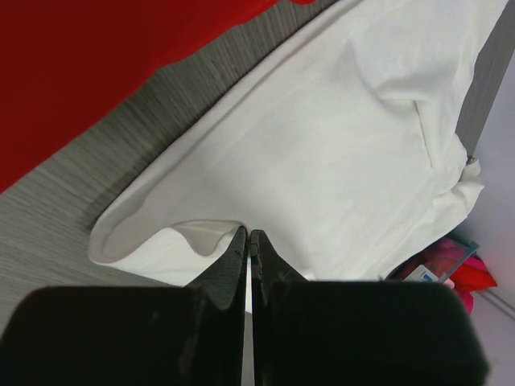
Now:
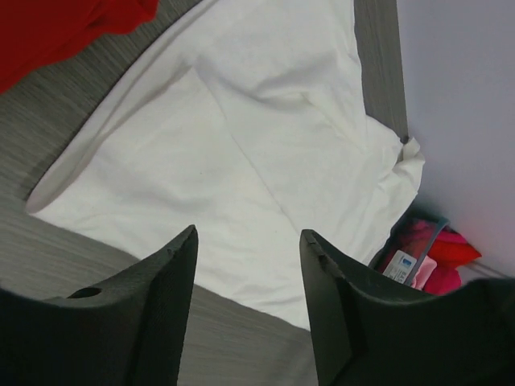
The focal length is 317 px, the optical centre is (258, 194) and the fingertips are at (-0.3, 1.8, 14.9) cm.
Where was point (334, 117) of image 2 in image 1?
[429, 129]
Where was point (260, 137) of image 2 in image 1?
[362, 138]
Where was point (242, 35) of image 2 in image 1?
[391, 27]
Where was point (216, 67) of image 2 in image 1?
[356, 57]
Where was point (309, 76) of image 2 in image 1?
[430, 84]
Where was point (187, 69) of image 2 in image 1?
[333, 54]
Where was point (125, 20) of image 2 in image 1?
out of view
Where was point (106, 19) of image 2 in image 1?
out of view
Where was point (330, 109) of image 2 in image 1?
[430, 121]
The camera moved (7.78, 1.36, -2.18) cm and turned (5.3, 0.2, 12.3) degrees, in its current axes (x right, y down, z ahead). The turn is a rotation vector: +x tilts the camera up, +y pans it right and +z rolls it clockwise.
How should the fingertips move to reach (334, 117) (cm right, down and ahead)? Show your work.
Match in image 1: (429, 129)
Lens distortion: small
With the camera's turn undone = (429, 129) rotated by (-5.3, -0.2, -12.3) degrees = (410, 125)
Shift in x = 410 - 334 = 76 px
Pixels from centre = 410 - 258 = 152 px
Depth = (focal length * move right - pixels from centre * move ahead) / shift = (317 * 7.78 - 152 * (-2.18)) / 76 = (2466.26 - (-331.36)) / 76 = 2797.62 / 76 = 36.8 cm
Right of the camera: about 8.9 cm
Down from the camera: about -9.1 cm
Offset = (right, down, depth) - fingertips = (8.9, -9.1, 36.8) - (-0.3, 1.8, 14.9) = (9.2, -10.9, 21.9) cm
Is that point where the fingertips would close? no
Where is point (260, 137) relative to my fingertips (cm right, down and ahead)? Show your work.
Match in image 1: (362, 138)
Lens distortion: small
With the camera's turn undone = (362, 138) rotated by (-5.3, -0.2, -12.3) degrees = (348, 147)
Shift in x = 348 - 260 = 88 px
Pixels from centre = 348 - 258 = 90 px
Depth = (focal length * move right - pixels from centre * move ahead) / shift = (317 * 7.78 - 90 * (-2.18)) / 88 = (2466.26 - (-196.2)) / 88 = 2662.46 / 88 = 30.3 cm
Right of the camera = (x - centre x) * depth / focal length = (260 - 258) * 30.3 / 317 = 0.2 cm
Down from the camera = (y - centre y) * depth / focal length = (137 - 194) * 30.3 / 317 = -5.4 cm
Offset = (right, down, depth) - fingertips = (0.2, -5.4, 30.3) - (-0.3, 1.8, 14.9) = (0.5, -7.2, 15.4) cm
Is that point where the fingertips would close? no
